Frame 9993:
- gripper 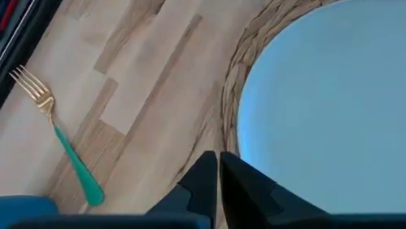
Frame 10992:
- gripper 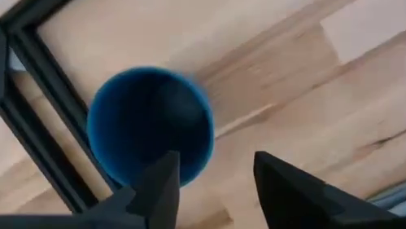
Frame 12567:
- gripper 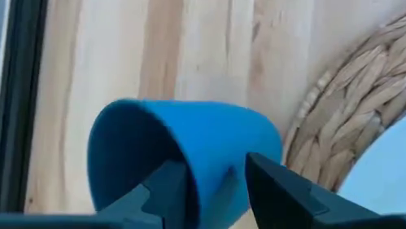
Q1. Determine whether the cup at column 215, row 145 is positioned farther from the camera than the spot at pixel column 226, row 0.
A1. No

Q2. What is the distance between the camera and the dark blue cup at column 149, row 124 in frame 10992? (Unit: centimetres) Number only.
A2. 25.3

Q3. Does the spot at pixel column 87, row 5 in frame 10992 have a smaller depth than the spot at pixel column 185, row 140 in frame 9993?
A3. Yes

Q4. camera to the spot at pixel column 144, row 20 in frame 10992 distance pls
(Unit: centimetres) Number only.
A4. 24.5

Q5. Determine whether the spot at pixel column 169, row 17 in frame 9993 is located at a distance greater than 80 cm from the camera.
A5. No

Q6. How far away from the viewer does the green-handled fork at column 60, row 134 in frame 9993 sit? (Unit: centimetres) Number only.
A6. 33.7

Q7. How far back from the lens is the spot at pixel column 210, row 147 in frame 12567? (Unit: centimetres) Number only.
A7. 10.2

